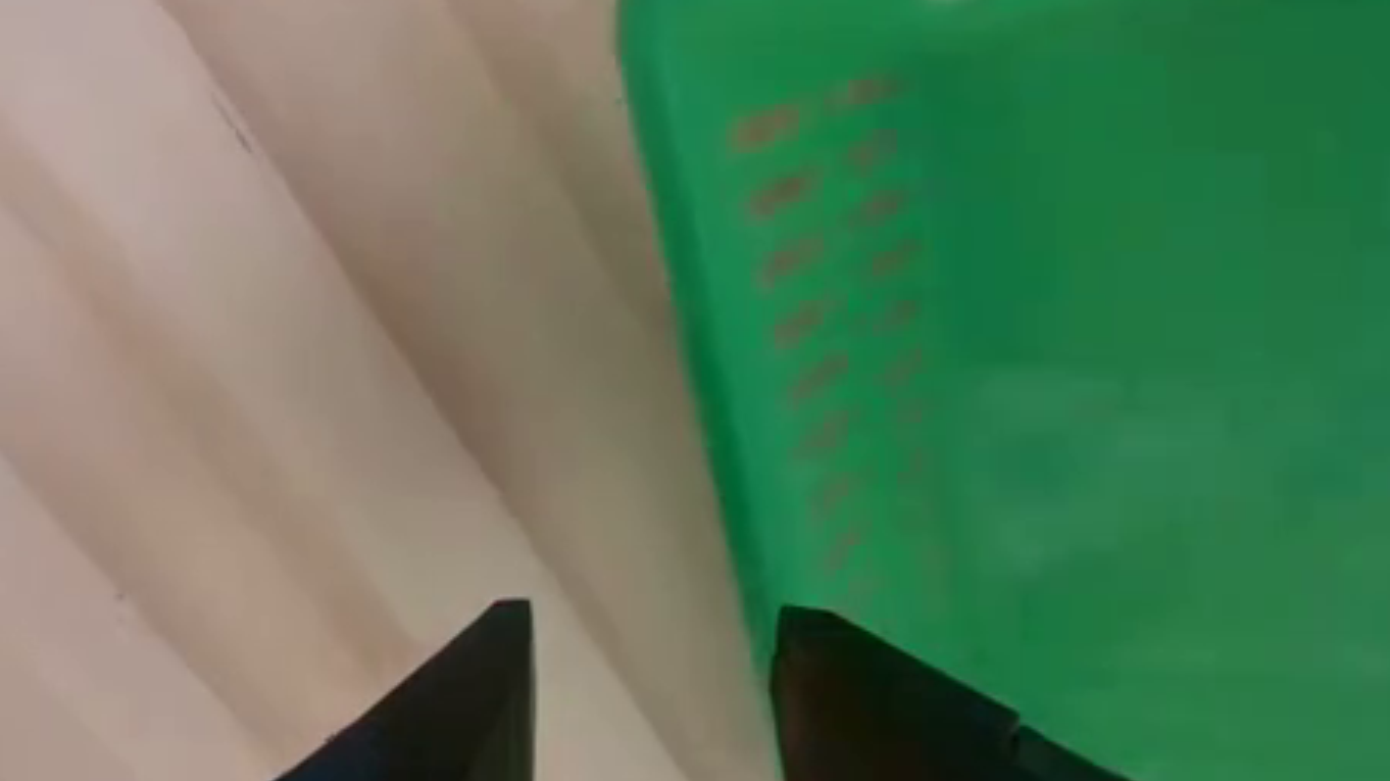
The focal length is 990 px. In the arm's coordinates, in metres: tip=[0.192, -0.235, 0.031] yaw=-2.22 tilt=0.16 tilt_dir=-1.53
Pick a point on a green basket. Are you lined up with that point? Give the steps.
Green basket: pixel (1106, 163)
Where the gripper would land: (600, 511)
Offset right in the image ≈ 0.070 m
Offset up in the image ≈ 0.052 m
Image right, in the arm's axes = (cos(yaw), sin(yaw)) = (cos(-2.22), sin(-2.22)) = (-0.605, -0.797)
Image up, in the arm's axes = (-sin(yaw), cos(yaw)) = (0.797, -0.605)
Move = offset right × image right + offset up × image up = 0.070 × (-0.605, -0.797) + 0.052 × (0.797, -0.605) = (-0.001, -0.087) m
Goal = tip + move = (0.192, -0.235) + (-0.001, -0.087) = (0.191, -0.322) m
Distance to move = √((-0.001)² + (-0.087)²) = 0.087 m
Lined up (within 0.02 m)? 0.087 ≥ 0.02, so no
